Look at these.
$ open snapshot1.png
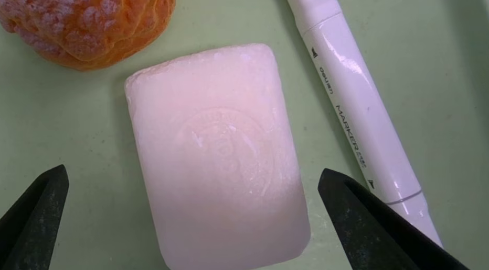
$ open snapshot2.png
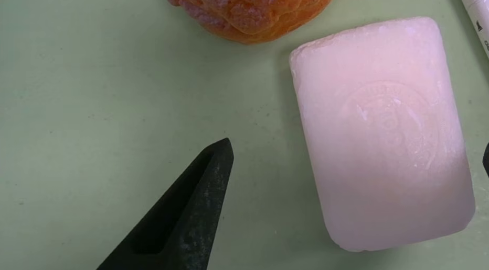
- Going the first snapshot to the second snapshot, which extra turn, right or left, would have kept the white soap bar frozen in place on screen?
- right
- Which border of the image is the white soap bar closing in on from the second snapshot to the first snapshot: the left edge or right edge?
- left edge
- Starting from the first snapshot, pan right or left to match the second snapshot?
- left
